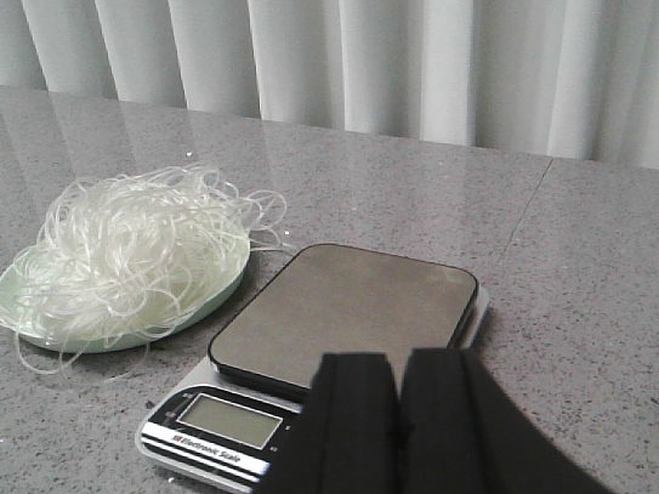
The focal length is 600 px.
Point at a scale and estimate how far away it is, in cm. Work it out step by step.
Location: (341, 299)
Edge pixels: (147, 457), (438, 263)
Span in pixels = √((438 − 147)² + (457 − 263)²) = 350 px
Physical span ≈ 21.6 cm
Distance = focal length × physical span ÷ span in pixels = 600 × 21.6 ÷ 350 = 37.0 cm
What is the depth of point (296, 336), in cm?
36.1
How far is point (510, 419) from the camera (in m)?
0.09
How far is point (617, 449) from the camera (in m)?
0.33
